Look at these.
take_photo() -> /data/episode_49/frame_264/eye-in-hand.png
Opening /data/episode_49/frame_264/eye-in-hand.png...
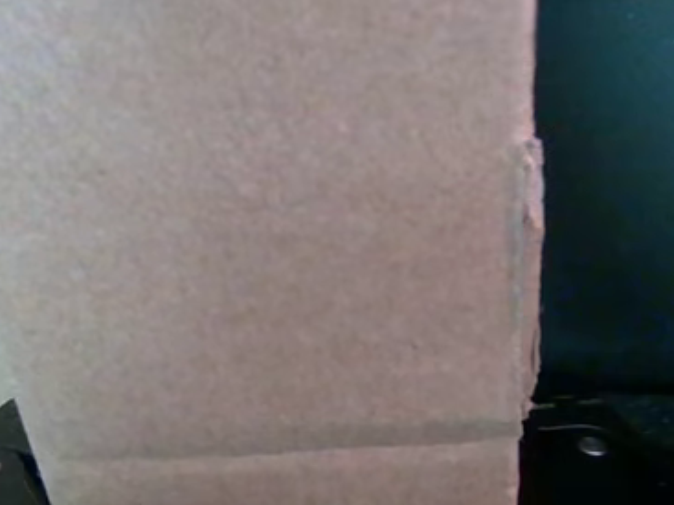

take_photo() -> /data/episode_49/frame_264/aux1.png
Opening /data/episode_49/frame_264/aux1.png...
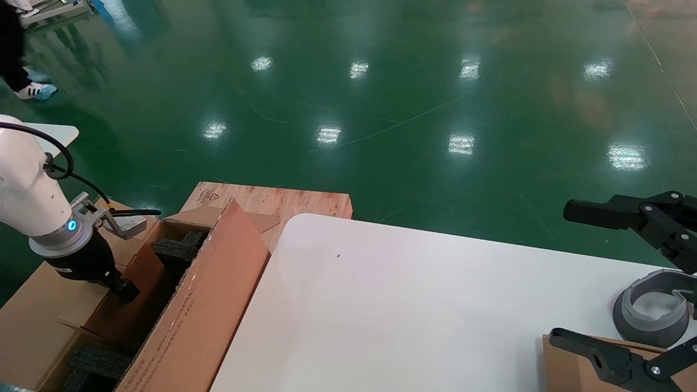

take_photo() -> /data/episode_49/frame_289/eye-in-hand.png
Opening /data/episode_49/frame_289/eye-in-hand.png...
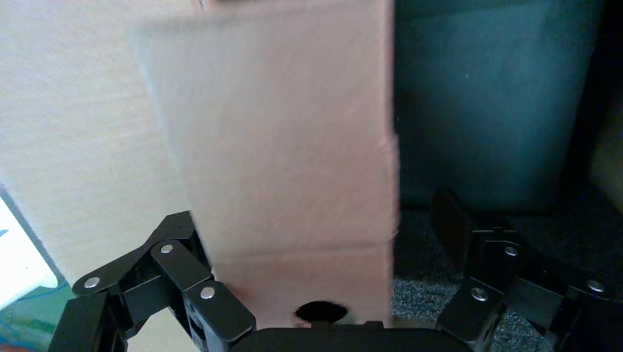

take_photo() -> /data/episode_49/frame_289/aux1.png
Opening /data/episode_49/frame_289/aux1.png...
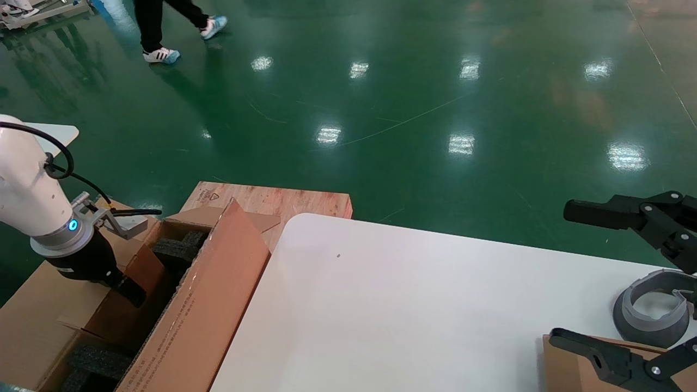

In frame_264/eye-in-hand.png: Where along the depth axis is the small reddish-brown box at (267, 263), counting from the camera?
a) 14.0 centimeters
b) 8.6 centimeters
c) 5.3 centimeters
b) 8.6 centimeters
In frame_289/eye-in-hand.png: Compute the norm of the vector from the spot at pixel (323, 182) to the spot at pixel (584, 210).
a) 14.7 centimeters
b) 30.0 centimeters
b) 30.0 centimeters
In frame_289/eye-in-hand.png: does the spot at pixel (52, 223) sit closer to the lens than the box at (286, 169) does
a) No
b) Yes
a) No
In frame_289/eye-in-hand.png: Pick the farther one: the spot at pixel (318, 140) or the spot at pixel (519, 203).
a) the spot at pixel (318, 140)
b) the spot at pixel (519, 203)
b) the spot at pixel (519, 203)
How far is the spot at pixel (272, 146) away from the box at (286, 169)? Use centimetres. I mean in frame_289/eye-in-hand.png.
0.8 centimeters
